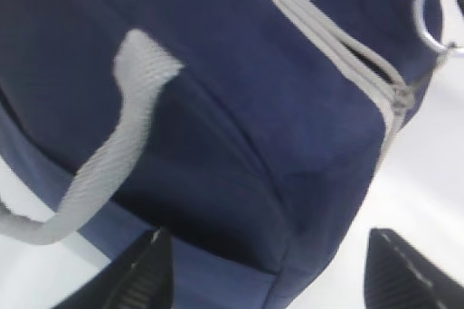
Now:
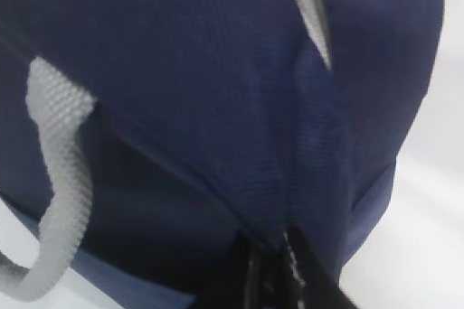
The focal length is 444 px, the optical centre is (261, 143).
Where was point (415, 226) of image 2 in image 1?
[374, 223]
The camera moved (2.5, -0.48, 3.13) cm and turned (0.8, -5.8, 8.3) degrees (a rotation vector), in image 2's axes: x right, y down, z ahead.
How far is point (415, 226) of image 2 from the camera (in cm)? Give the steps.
Match in image 1: (374, 223)
Lens distortion: small
With the camera's turn undone = (374, 223) rotated by (-0.8, 5.8, -8.3) degrees = (435, 211)
Disparity in x = 435 − 415 = 20 px
Pixels from centre = 435 − 261 = 174 px
Depth = (focal length × move right − pixels from centre × move ahead) ÷ disparity = (444 × 2.5 − 174 × 3.13) ÷ 20 = (1110 − 544.62) ÷ 20 = 565.38 ÷ 20 = 28.3 cm
